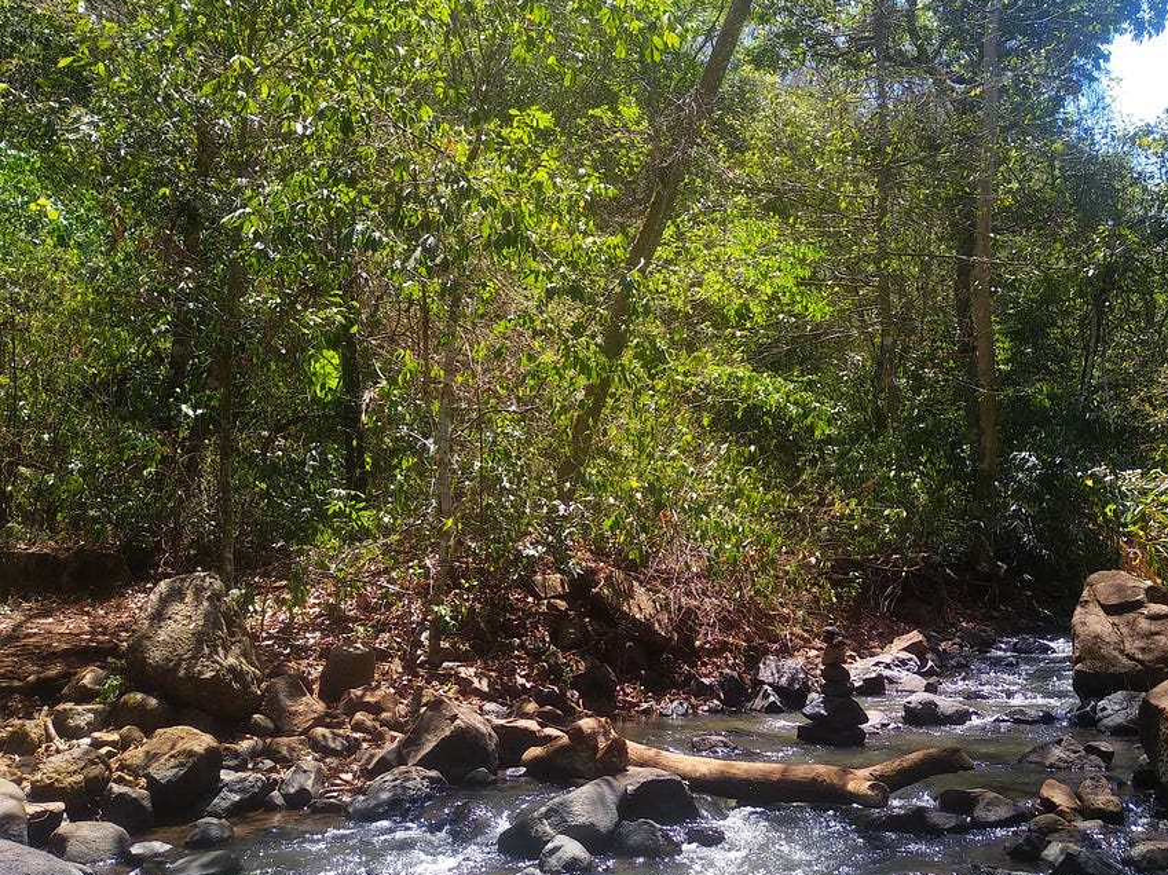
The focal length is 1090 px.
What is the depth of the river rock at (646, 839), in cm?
581.2
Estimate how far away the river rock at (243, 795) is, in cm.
621.9
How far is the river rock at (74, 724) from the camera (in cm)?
653.1
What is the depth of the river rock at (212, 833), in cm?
562.5
